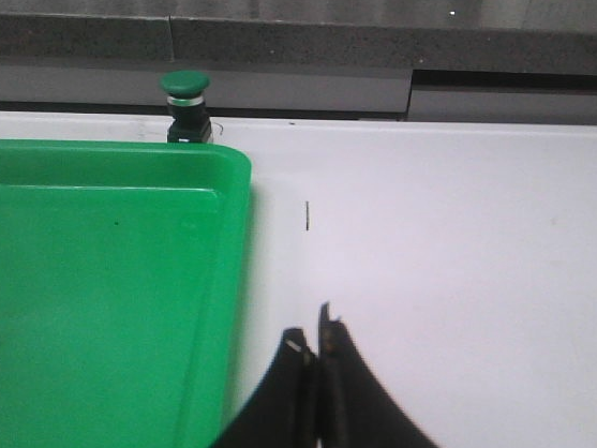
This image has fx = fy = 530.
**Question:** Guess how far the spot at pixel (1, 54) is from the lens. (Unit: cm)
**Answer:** 48.4 cm

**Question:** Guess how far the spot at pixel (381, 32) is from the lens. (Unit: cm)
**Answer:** 46.7 cm

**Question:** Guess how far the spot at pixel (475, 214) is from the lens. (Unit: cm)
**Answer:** 40.2 cm

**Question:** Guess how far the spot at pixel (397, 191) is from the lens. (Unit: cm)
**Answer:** 42.5 cm

